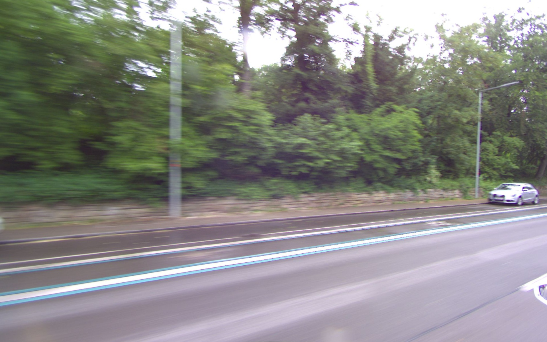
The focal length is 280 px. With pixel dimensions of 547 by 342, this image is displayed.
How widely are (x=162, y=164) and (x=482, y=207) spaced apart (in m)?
16.2

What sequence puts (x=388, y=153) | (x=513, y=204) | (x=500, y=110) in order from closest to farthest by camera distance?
(x=388, y=153)
(x=513, y=204)
(x=500, y=110)

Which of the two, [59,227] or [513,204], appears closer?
[59,227]

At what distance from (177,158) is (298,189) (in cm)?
614

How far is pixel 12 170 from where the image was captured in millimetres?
10455

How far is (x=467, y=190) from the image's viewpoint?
880 inches

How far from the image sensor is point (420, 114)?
63.2ft

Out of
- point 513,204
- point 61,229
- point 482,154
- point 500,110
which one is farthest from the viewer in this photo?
point 500,110

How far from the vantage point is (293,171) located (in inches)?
521

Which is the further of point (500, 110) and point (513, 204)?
point (500, 110)

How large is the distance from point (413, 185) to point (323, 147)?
848 centimetres

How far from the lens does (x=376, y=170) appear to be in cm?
1688

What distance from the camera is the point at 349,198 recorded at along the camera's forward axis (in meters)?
15.8

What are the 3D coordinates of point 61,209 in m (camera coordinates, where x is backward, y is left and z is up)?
(-9.09, 6.94, -1.15)

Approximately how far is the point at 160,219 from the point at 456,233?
9245 mm

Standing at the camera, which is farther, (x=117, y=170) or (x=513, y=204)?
(x=513, y=204)

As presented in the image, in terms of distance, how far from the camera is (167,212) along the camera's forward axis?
35.1ft

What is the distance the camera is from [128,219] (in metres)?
9.71

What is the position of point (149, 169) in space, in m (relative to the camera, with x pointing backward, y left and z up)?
(-9.74, 4.39, 0.12)

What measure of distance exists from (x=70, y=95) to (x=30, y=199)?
4.03m

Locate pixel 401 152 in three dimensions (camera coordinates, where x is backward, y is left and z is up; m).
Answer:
(-16.81, -7.56, 1.16)

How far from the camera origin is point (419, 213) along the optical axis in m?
12.7

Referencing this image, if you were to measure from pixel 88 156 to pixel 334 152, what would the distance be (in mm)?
11122
